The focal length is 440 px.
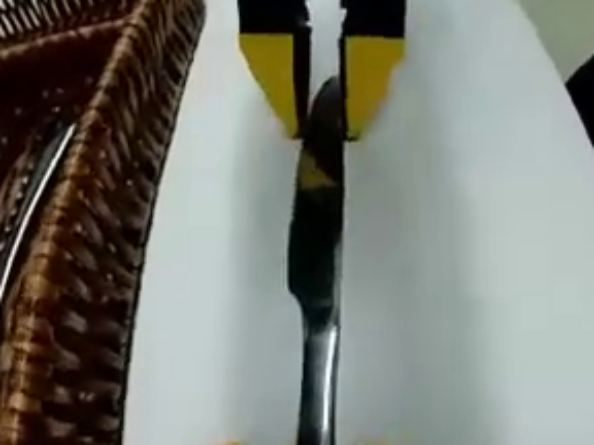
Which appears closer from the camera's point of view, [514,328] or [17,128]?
[514,328]

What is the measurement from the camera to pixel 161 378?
133 millimetres

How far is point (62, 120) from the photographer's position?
191mm

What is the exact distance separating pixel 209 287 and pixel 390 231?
0.220 ft

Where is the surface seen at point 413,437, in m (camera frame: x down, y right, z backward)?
(0.065, 0.035, -0.118)

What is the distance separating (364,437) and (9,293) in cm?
14.4

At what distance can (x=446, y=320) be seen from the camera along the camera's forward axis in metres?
0.136

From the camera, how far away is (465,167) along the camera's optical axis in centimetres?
16.5

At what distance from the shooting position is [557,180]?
0.160 m

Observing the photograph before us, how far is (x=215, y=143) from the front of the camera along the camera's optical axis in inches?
7.13

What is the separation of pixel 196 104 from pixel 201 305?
0.098m

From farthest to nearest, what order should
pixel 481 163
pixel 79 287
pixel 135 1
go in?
1. pixel 135 1
2. pixel 481 163
3. pixel 79 287

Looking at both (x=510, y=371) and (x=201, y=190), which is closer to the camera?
(x=510, y=371)

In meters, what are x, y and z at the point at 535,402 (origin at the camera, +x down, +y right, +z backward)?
(0.058, 0.078, -0.118)

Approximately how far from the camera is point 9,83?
0.563ft

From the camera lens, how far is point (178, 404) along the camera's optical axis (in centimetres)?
12.9

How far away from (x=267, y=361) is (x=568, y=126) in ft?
0.556

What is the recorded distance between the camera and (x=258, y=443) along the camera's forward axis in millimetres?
121

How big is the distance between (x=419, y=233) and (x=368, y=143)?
4.5 centimetres

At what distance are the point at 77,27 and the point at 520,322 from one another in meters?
0.294

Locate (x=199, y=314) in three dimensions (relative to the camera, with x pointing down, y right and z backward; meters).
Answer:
(0.031, -0.033, -0.144)

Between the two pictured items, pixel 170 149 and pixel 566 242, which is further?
pixel 170 149

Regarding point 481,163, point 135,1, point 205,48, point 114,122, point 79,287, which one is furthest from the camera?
point 135,1
